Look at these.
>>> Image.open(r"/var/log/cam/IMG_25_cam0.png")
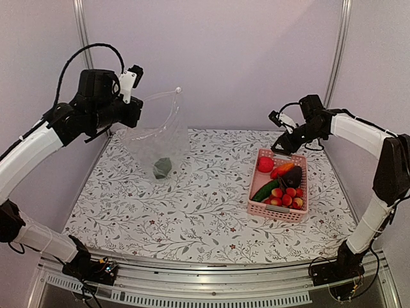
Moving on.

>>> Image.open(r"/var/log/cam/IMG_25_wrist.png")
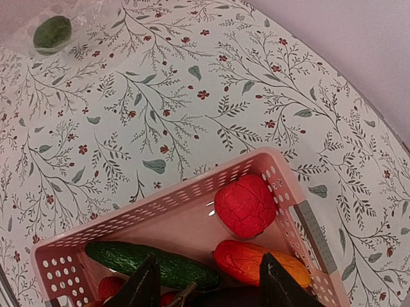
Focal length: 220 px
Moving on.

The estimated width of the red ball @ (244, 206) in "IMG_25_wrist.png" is 5.9 cm.
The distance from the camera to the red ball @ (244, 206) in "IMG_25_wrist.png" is 20.6 cm.
